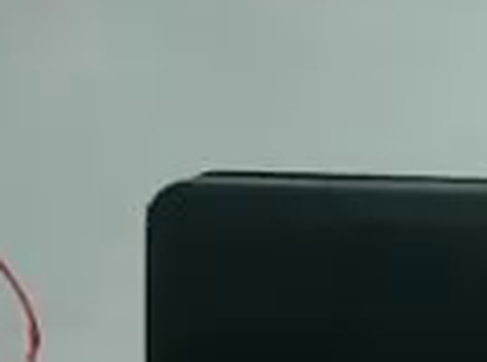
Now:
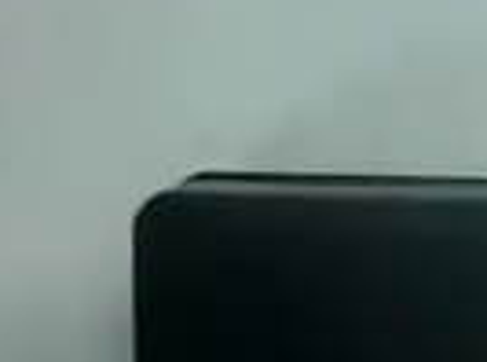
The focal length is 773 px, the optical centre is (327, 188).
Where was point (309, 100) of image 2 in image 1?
[20, 151]
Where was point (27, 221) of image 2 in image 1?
out of view
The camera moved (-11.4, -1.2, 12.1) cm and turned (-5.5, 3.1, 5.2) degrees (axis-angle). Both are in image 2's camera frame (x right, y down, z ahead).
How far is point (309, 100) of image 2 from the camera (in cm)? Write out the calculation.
Same point in image 1: (20, 151)
Lens distortion: too large to triangulate
Depth ≈ 11.3 cm
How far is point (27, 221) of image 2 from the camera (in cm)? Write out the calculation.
Same point in image 1: out of view, so can't triangulate
Depth ≈ 11.7 cm
